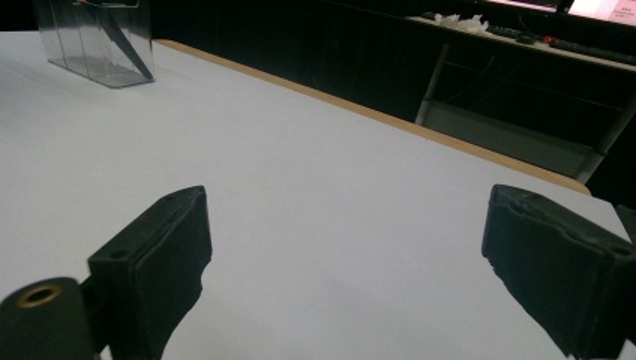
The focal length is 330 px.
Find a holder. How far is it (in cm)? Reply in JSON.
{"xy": [98, 38], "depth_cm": 34.7}
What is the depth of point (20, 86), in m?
0.335
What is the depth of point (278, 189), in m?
0.262
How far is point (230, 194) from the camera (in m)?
0.246
